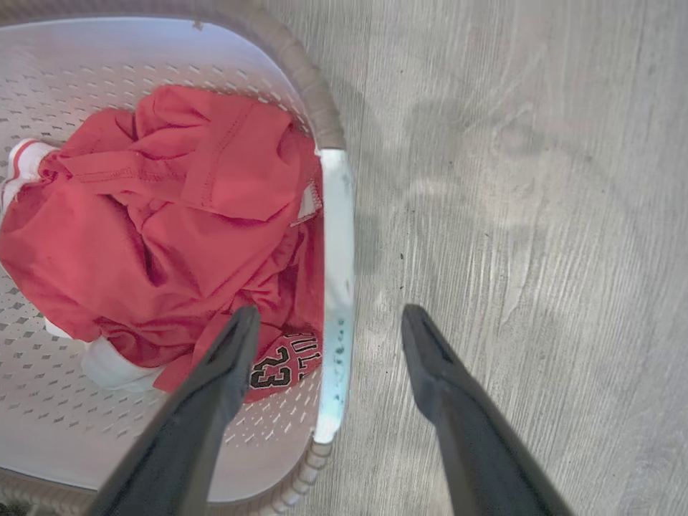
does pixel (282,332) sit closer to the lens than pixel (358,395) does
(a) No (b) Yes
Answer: b
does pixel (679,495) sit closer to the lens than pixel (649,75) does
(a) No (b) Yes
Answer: a
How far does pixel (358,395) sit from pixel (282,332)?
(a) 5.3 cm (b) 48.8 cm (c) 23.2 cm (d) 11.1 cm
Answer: d
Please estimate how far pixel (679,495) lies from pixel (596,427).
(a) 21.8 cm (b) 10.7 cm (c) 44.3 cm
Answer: b
